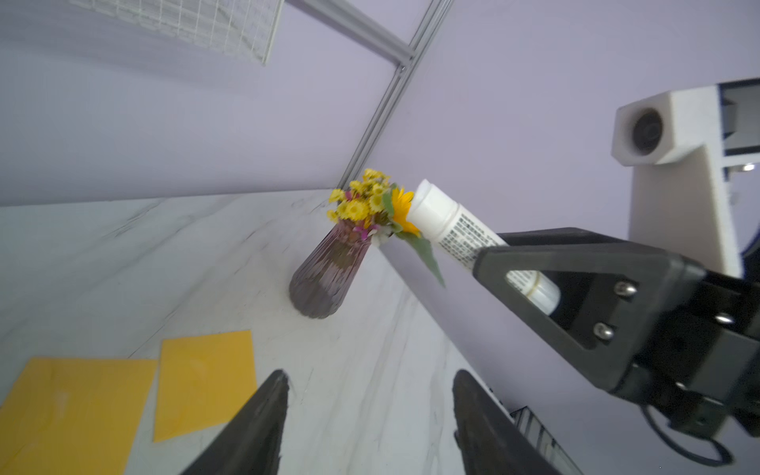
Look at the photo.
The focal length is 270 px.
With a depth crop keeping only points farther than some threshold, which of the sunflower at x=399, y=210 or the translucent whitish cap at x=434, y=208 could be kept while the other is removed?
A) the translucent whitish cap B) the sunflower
B
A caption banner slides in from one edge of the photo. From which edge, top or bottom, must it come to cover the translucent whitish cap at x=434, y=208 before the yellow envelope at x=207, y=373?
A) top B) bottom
A
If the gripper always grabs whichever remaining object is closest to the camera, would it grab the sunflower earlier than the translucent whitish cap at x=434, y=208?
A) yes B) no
B
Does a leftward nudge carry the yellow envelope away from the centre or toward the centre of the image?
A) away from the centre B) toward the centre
A
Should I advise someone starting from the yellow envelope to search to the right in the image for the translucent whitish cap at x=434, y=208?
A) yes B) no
A
